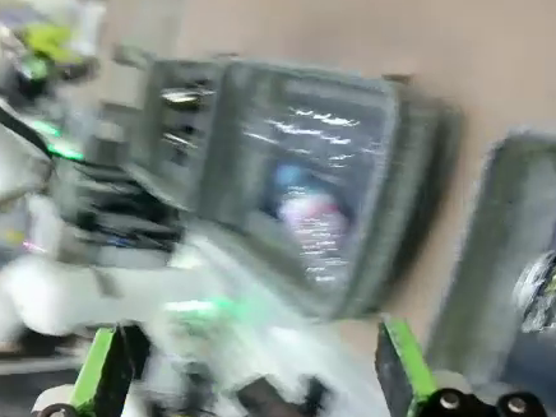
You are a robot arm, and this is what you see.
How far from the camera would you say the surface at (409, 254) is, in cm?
Depth: 43.2 cm.
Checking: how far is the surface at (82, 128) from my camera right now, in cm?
About 220.7 cm.
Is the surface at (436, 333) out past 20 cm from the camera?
yes
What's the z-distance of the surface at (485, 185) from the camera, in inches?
11.6 in from the camera.
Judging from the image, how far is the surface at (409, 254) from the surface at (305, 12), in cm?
Approximately 36.5 cm.
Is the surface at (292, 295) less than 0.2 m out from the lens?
no
